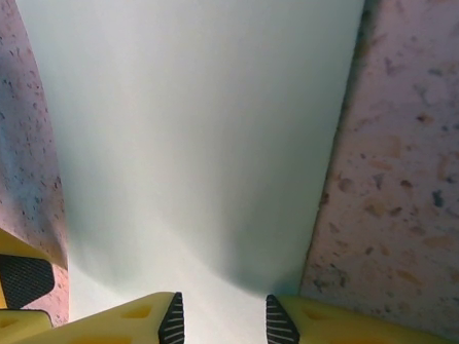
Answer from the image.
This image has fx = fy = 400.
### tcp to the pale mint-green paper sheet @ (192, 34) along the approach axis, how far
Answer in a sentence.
The axial distance from the jaws to the pale mint-green paper sheet @ (192, 34) is 1.5 centimetres.

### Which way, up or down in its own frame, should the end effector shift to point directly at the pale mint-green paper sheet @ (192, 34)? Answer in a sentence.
In the gripper's frame, pointing straight at the pale mint-green paper sheet @ (192, 34) requires the gripper to move up.

